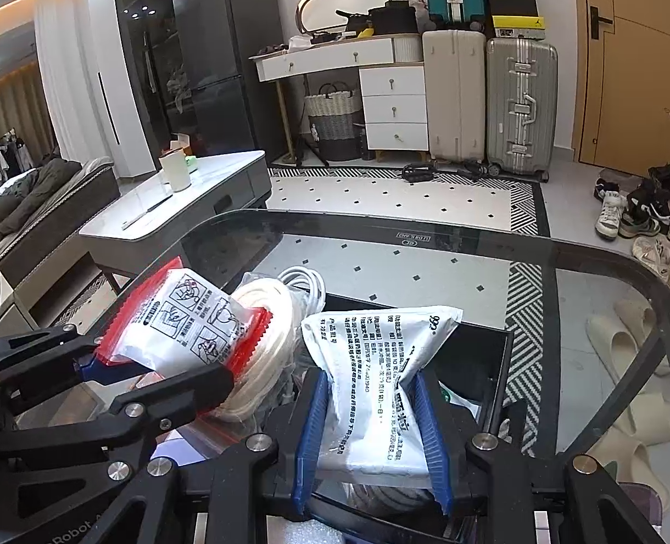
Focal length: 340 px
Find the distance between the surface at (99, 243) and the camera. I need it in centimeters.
92 centimeters.
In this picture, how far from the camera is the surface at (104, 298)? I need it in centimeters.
127 centimeters.
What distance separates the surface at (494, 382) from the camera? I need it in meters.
0.16 meters.
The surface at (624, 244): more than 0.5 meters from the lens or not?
Yes.
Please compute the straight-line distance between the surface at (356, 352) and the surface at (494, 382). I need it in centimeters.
9 centimeters.
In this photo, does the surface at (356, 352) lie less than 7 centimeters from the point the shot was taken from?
No.
